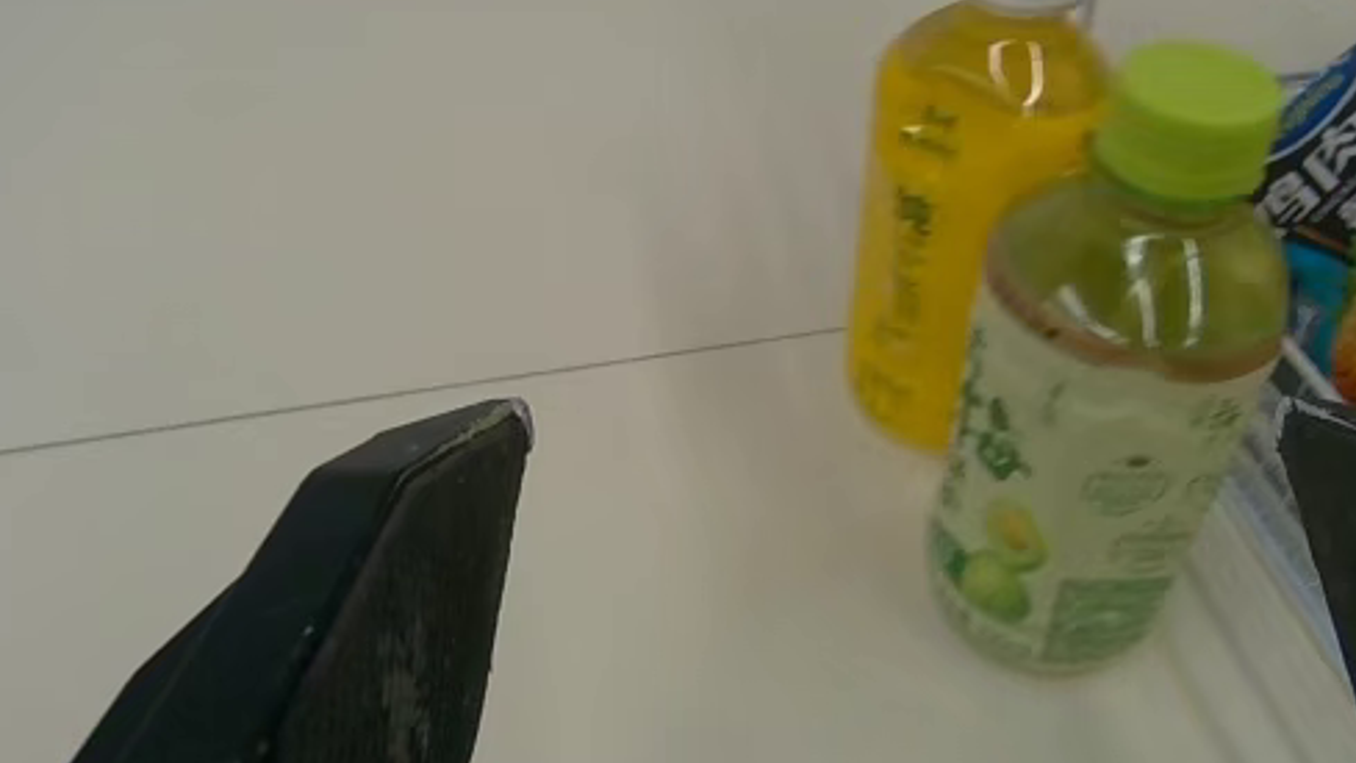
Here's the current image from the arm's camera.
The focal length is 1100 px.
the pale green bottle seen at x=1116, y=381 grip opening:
2 in.
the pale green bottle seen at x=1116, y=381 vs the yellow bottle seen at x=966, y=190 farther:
The yellow bottle.
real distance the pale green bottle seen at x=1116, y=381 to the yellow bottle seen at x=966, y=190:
3 in.
